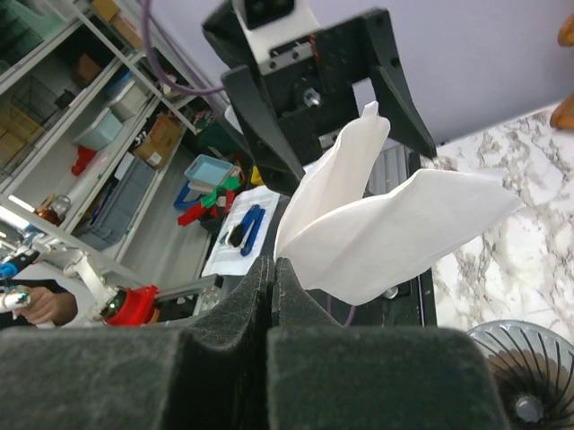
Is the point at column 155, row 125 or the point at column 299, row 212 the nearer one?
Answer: the point at column 299, row 212
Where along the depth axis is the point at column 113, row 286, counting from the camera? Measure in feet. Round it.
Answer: approx. 3 feet
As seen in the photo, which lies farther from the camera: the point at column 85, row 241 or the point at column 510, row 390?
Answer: the point at column 85, row 241
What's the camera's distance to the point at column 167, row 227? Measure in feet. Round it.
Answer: approx. 9 feet
